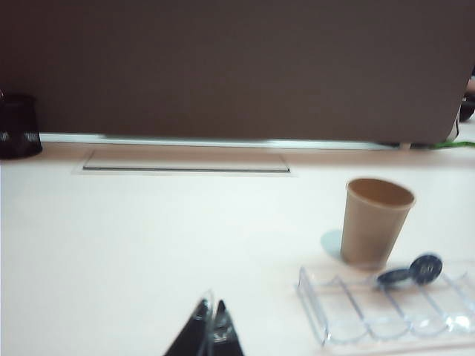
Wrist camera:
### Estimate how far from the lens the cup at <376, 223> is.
about 35.6 centimetres

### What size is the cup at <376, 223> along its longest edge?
about 10.9 centimetres

